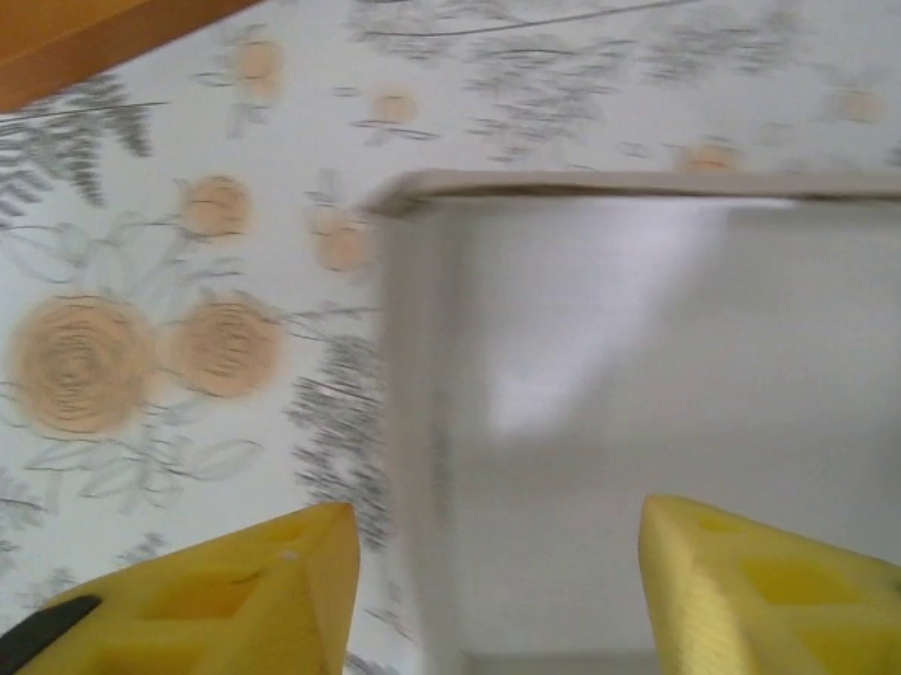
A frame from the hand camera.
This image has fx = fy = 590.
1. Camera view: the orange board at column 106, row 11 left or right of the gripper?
left
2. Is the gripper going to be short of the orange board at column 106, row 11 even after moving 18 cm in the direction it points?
nope
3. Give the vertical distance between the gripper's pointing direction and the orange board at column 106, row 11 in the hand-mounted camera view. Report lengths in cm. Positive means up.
7.6
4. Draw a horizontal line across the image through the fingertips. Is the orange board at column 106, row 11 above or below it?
above
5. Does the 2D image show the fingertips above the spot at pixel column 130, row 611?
yep
